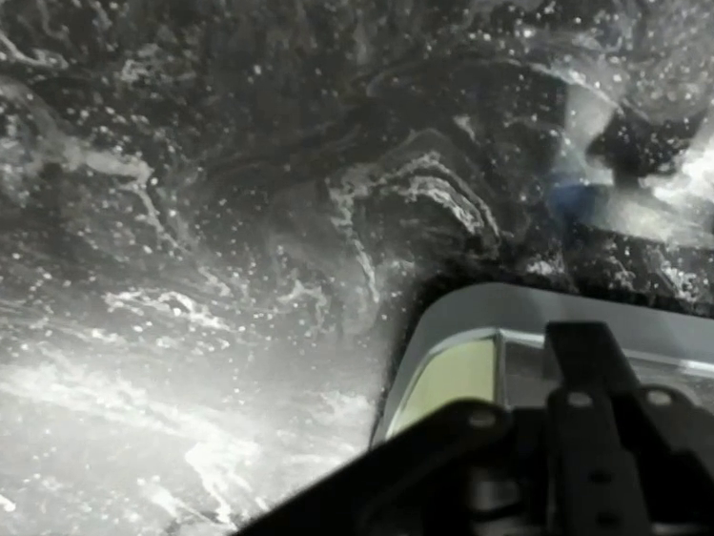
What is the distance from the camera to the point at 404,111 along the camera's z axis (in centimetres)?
17.9

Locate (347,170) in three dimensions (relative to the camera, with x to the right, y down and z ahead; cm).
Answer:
(-0.2, -2.7, 19.5)

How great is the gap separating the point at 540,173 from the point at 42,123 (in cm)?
13.3

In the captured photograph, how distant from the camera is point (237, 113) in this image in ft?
0.617

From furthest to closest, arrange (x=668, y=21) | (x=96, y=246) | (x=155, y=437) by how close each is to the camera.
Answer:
(x=155, y=437) > (x=96, y=246) > (x=668, y=21)

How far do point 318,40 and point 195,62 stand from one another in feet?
0.104

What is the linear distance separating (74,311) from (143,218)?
5.8cm

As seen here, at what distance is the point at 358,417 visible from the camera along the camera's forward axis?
280mm

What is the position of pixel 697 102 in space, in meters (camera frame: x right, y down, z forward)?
(0.083, -0.041, 0.164)

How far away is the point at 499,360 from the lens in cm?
18.7

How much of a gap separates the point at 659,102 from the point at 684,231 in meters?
0.044

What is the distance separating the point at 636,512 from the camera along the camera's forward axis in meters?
0.085

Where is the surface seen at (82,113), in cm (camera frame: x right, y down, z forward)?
(-7.1, -4.0, 19.6)

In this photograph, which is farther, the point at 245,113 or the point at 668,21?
the point at 245,113

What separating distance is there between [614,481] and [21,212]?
19.5cm

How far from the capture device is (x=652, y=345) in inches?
7.52

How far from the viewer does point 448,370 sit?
194 mm

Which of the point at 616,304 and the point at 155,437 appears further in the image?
the point at 155,437

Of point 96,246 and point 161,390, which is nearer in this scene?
point 96,246

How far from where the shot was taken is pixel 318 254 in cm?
22.0

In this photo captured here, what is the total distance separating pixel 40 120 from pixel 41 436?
176mm

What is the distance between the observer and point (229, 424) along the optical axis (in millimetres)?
298

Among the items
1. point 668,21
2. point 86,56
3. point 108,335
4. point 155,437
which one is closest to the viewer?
point 668,21
